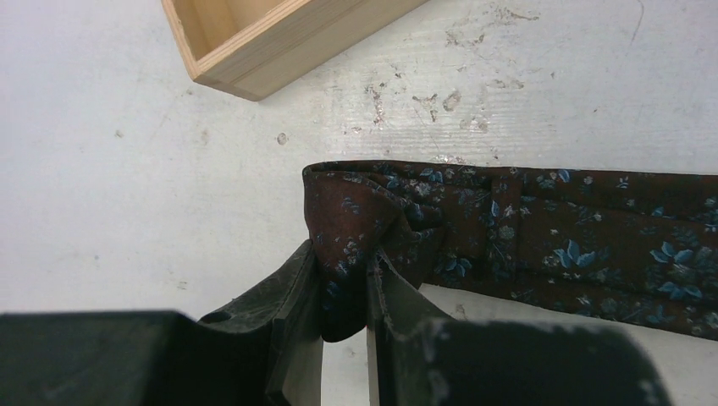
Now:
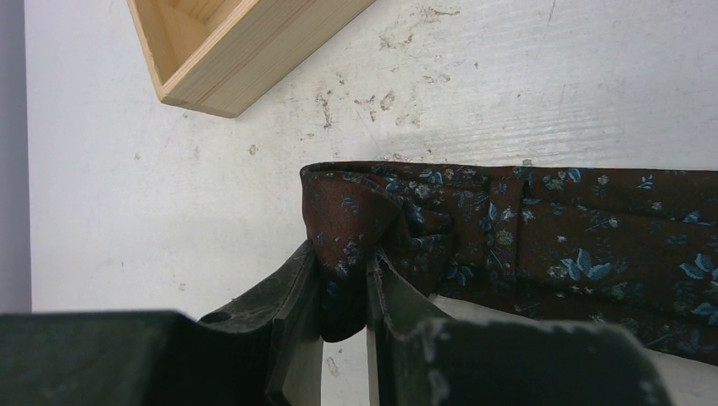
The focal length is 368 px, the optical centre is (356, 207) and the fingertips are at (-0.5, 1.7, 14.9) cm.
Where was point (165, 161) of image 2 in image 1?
[160, 143]
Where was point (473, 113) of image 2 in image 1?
[546, 123]
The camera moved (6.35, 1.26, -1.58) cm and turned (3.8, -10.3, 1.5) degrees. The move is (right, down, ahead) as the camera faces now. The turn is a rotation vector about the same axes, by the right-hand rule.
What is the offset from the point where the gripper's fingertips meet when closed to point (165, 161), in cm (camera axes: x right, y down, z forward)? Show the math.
In image 1: (160, 143)
Lens distortion: small
With the camera's turn undone = (160, 143) rotated by (-3.8, 10.3, -1.5) degrees = (238, 176)
Disparity in x = 238 - 165 = 73 px
Pixels from centre = 238 - 356 = -118 px
Depth = (focal length * move right - pixels from centre * move ahead) / disparity = (368 * 6.35 - (-118) * (-1.58)) / 73 = (2336.8 - 186.44) / 73 = 2150.36 / 73 = 29.5 cm
Right of the camera: about -15.5 cm
Down from the camera: about -3.7 cm
Offset = (right, down, depth) - fingertips = (-15.5, -3.7, 29.5) - (-0.5, 1.7, 14.9) = (-15.0, -5.4, 14.6) cm
Between the fingers? no
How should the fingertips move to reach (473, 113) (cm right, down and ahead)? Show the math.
In image 1: (546, 123)
Lens distortion: small
With the camera's turn undone = (546, 123) rotated by (-3.8, 10.3, -1.5) degrees = (633, 134)
Disparity in x = 633 - 473 = 160 px
Pixels from centre = 633 - 356 = 277 px
Depth = (focal length * move right - pixels from centre * move ahead) / disparity = (368 * 6.35 - 277 * (-1.58)) / 160 = (2336.8 - (-437.66)) / 160 = 2774.46 / 160 = 17.3 cm
Right of the camera = (x - centre x) * depth / focal length = (473 - 356) * 17.3 / 368 = 5.5 cm
Down from the camera = (y - centre y) * depth / focal length = (113 - 207) * 17.3 / 368 = -4.4 cm
Offset = (right, down, depth) - fingertips = (5.5, -4.4, 17.3) - (-0.5, 1.7, 14.9) = (6.0, -6.1, 2.4) cm
Between the fingers? no
